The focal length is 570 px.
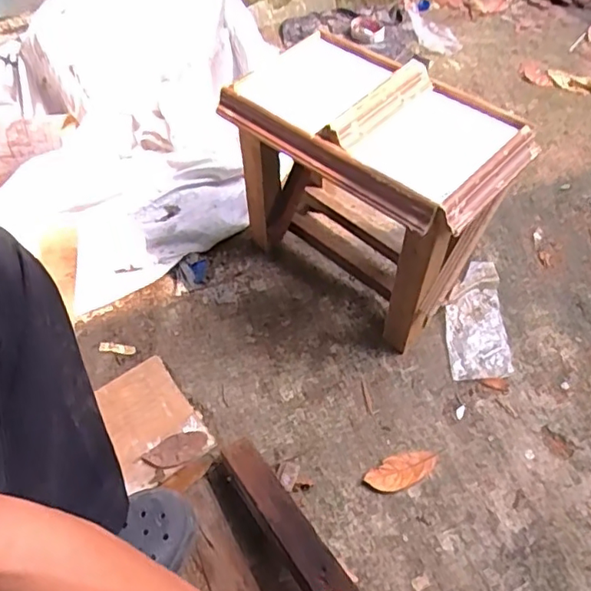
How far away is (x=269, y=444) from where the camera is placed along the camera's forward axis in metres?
0.790

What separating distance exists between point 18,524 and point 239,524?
1.569 feet

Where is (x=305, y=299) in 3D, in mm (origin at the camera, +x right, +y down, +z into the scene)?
(16, 7, 938)

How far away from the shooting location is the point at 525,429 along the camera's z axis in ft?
2.581

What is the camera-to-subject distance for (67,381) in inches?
18.80

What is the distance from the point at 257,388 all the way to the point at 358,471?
0.187 m

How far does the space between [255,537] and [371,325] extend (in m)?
0.365

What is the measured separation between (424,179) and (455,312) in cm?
23.9

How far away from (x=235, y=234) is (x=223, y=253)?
4.7 centimetres

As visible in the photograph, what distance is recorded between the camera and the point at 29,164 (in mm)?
1030

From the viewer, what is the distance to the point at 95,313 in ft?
3.092

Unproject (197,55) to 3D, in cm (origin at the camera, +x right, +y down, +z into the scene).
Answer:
(-20.0, -49.1, 117.1)

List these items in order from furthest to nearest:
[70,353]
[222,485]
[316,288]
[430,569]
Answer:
[316,288]
[222,485]
[430,569]
[70,353]

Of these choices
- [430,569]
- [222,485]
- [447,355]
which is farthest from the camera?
[447,355]

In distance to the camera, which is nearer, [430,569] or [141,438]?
[430,569]

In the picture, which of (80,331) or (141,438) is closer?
(141,438)

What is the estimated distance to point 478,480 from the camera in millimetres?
745

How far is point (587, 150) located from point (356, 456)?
80.7cm

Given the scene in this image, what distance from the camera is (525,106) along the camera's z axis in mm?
1269

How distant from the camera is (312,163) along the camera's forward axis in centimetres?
71.0

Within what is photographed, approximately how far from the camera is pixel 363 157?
0.712 m

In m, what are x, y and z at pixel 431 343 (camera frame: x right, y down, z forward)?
(0.211, 0.074, 0.883)

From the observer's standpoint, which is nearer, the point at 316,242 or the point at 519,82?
the point at 316,242
